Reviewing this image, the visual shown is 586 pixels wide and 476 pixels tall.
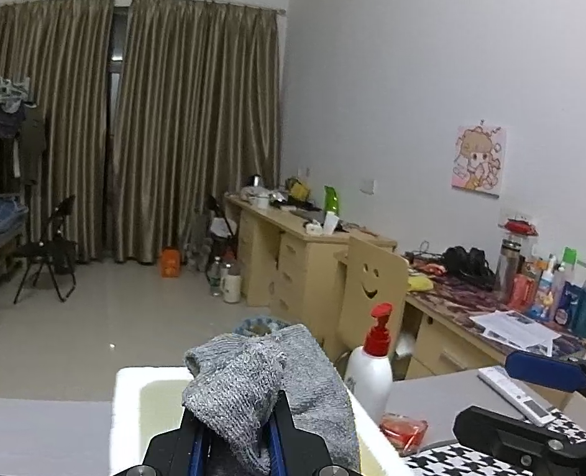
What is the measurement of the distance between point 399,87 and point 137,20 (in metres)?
2.62

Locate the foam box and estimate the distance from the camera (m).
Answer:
(133, 411), 0.210 m

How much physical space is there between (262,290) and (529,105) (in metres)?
2.12

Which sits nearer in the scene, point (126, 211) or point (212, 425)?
point (212, 425)

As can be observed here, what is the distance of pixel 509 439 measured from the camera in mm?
120

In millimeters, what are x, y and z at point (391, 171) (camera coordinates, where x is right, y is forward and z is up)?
(582, 2182, 401)

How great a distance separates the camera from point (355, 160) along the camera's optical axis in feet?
8.38

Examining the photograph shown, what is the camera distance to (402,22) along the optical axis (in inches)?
79.19

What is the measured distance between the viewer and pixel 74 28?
2863 mm

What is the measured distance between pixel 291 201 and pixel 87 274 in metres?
1.89

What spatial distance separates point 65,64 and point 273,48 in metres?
2.06

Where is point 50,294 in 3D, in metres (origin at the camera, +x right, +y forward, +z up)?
(-1.845, 2.480, -0.381)

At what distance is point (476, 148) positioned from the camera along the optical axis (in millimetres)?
1575

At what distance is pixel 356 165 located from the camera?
100.32 inches

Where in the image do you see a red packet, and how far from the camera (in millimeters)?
(404, 426), 442 millimeters

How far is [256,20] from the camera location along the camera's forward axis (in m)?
3.55

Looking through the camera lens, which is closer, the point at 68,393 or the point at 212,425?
the point at 212,425

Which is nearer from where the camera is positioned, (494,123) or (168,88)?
(494,123)

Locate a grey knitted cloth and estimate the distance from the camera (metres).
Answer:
(264, 385), 0.095 metres

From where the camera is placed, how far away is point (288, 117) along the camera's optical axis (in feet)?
12.08
